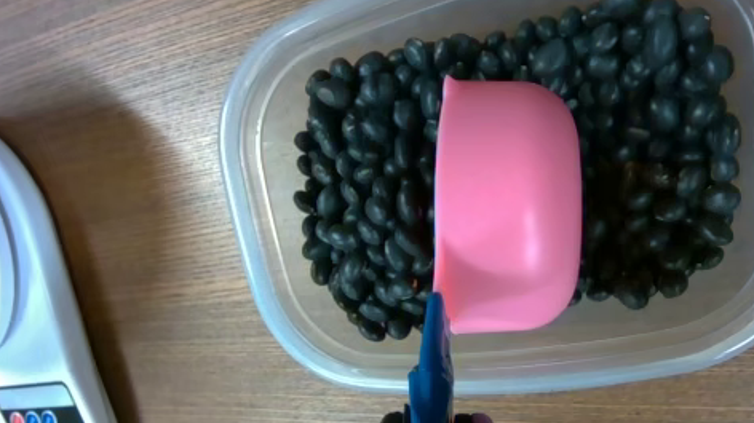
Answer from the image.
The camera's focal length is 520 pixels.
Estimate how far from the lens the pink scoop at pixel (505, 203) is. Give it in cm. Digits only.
13.0
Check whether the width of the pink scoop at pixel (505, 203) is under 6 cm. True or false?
true
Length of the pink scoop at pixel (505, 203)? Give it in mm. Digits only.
67
